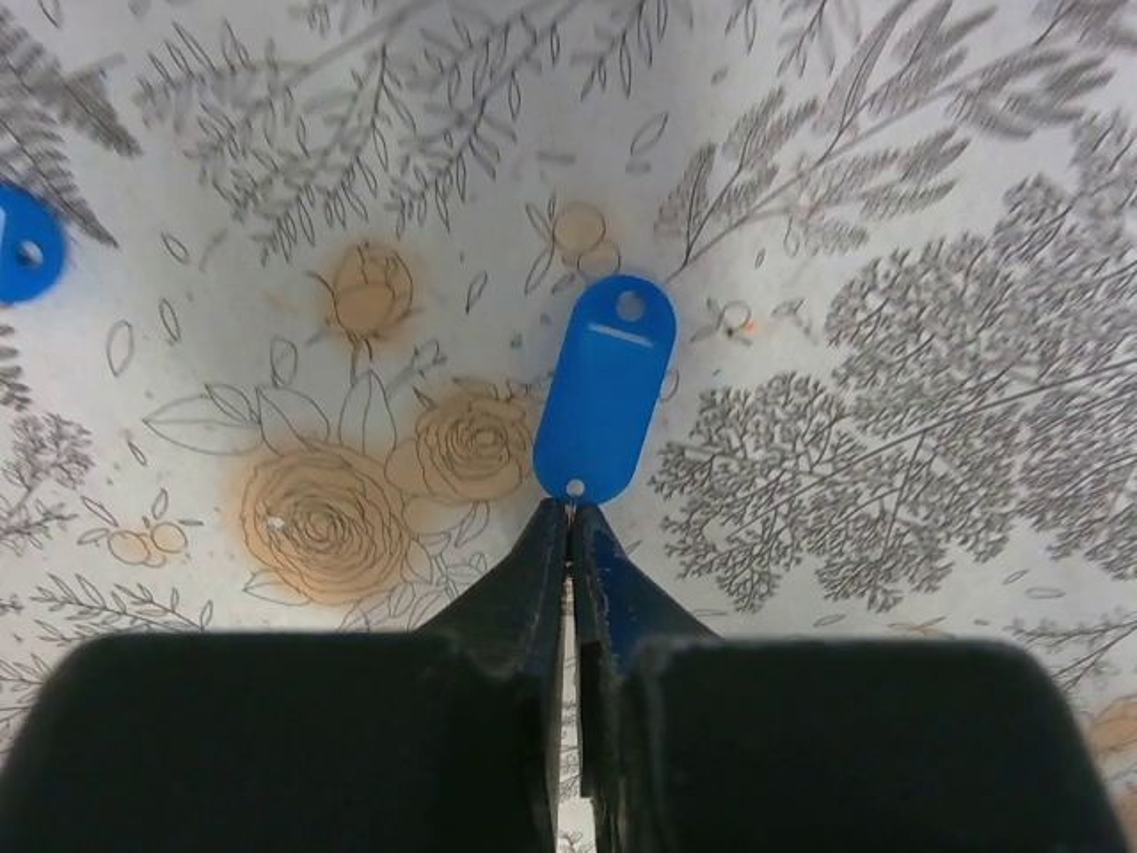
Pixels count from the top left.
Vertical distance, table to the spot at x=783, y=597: 0.0 inches
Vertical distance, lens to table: 5.6 inches
